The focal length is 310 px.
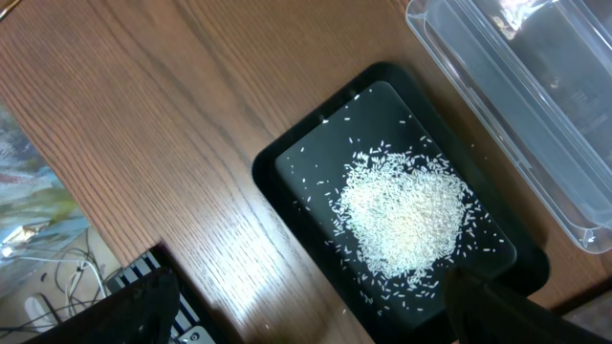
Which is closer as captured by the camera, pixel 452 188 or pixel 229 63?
pixel 452 188

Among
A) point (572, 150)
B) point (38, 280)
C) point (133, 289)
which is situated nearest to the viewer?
point (133, 289)

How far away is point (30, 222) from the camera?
76.7 cm

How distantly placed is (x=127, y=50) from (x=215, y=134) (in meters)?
0.153

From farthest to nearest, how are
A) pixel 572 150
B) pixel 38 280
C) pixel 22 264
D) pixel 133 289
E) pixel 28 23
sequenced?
pixel 38 280 > pixel 22 264 > pixel 28 23 > pixel 572 150 > pixel 133 289

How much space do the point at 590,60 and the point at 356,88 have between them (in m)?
0.235

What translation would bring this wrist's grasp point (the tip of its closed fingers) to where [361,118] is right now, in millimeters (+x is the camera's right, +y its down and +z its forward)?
(61, -94, 250)

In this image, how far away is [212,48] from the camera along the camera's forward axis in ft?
1.195

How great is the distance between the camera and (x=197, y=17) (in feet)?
1.195

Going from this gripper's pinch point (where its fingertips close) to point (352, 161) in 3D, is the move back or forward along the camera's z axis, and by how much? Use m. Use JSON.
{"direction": "forward", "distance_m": 0.254}

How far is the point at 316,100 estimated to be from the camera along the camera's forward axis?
1.156 ft

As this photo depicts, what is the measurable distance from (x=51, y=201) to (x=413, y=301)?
0.832 m

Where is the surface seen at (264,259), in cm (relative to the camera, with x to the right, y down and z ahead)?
(-5.2, 10.4, 37.1)

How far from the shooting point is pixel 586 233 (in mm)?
325

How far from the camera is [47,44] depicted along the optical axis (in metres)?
0.392

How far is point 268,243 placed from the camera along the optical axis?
369mm

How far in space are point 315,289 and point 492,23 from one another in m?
0.349

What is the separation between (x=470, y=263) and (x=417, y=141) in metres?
0.146

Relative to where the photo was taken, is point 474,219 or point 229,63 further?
point 229,63

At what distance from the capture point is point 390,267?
34.9 cm

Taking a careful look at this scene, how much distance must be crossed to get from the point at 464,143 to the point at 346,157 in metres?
0.128

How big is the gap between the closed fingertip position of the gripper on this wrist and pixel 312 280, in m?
0.286

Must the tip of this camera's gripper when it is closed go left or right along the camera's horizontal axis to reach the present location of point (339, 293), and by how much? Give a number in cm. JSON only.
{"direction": "right", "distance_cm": 3.6}

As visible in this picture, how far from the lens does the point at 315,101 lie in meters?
0.353

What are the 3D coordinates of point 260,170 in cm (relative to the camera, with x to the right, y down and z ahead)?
(-5.4, -0.2, 35.4)

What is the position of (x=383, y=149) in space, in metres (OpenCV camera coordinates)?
(0.084, -0.025, 0.344)
